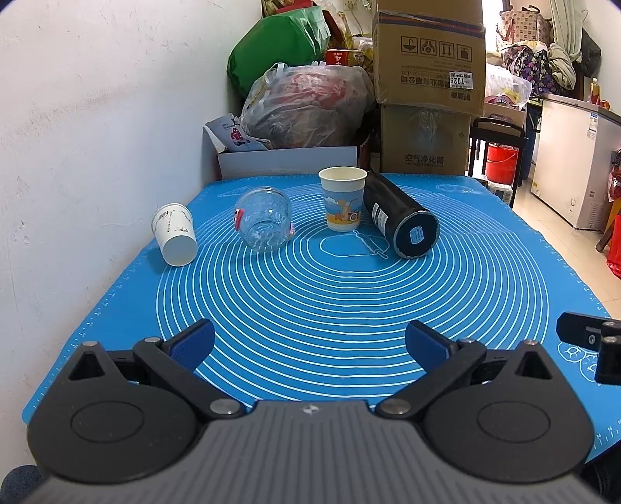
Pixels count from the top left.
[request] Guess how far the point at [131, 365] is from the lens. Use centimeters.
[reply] approximately 8.0cm
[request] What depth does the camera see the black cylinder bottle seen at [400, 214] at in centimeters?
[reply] approximately 34.4cm
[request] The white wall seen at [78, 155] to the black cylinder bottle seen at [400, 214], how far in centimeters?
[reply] approximately 44.1cm
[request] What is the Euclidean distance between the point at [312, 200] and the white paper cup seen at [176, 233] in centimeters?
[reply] approximately 27.8cm
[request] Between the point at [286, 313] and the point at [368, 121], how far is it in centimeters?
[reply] approximately 68.7cm
